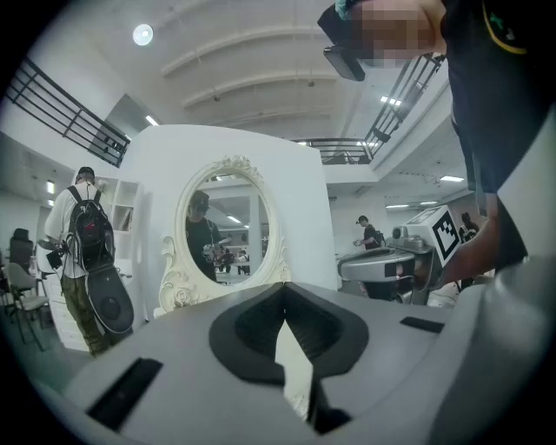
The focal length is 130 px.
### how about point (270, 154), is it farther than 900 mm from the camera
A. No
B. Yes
B

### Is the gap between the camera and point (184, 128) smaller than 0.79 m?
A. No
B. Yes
A

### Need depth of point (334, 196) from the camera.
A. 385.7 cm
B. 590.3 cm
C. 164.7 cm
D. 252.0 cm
A

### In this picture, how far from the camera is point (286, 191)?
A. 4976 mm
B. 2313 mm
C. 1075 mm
C

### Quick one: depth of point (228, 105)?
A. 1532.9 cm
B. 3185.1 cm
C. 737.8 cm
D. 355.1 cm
D

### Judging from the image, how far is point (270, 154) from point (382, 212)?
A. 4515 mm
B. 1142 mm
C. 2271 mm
A

